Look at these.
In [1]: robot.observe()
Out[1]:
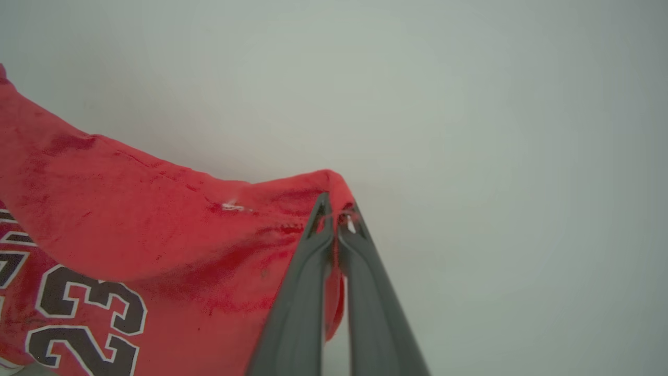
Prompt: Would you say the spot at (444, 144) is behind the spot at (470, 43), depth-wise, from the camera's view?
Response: Yep.

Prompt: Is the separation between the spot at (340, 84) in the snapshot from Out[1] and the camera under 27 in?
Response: Yep.

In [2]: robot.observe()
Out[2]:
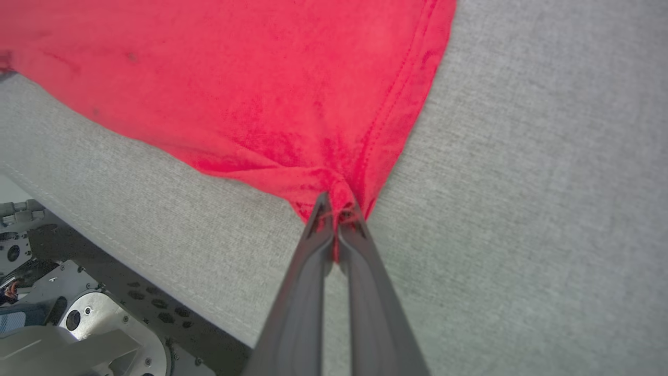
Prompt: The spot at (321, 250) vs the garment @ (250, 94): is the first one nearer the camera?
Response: Yep.

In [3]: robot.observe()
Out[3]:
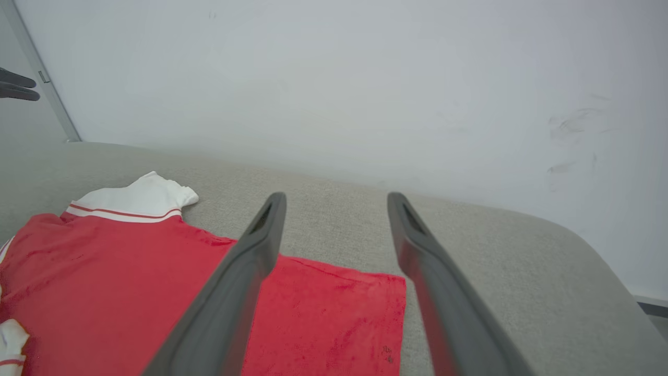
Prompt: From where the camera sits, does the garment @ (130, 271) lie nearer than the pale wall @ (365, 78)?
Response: Yep.

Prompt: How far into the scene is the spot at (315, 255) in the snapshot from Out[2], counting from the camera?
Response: 2.9 in.

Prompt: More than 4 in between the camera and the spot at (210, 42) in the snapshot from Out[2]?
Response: Yep.

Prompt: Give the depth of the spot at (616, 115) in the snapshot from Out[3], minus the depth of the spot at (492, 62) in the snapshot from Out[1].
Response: 7.1 in.

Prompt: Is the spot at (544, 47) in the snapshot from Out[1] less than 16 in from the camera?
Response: Yep.

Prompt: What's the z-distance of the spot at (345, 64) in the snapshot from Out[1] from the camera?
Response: 11.2 in.

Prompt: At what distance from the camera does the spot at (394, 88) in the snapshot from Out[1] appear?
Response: 11.2 in.

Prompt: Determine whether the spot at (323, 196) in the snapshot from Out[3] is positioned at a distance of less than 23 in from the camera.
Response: Yep.

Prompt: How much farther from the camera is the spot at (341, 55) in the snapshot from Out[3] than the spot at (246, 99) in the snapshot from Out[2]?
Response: 15.0 in.

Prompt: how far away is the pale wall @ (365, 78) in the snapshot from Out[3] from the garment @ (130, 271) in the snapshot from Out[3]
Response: 19.4 in.

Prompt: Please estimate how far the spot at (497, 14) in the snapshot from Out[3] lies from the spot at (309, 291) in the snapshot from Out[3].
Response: 20.4 in.

